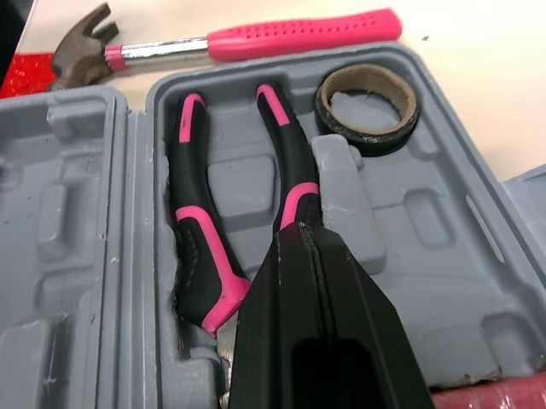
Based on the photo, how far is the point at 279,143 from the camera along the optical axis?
0.13m

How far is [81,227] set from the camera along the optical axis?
123mm

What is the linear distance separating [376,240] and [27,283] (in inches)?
4.80

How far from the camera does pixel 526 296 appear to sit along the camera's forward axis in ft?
0.32

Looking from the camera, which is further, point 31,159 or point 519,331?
point 31,159

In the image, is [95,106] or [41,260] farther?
[95,106]

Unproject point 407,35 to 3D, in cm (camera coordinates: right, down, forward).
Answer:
(7.3, -9.1, 17.5)

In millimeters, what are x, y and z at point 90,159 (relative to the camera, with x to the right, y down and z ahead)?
(-77, -19, 139)

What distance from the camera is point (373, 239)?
111mm

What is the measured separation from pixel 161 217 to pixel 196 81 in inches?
2.64

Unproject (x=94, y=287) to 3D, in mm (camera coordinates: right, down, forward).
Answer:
(-56, 26, 104)

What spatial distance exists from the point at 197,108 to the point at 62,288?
8.6cm

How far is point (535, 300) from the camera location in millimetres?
97

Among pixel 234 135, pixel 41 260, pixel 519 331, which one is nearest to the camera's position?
pixel 519 331

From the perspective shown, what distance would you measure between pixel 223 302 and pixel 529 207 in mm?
103

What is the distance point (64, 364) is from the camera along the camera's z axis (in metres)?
0.10

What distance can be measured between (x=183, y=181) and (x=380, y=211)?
0.239 feet

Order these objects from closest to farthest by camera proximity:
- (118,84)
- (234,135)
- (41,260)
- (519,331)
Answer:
(519,331) < (41,260) < (234,135) < (118,84)

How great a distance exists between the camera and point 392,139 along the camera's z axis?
0.13 meters

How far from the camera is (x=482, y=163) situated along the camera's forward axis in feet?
0.38

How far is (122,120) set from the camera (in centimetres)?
13.8

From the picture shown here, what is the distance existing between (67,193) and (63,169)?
0.047 feet

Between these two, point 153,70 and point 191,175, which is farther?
point 153,70
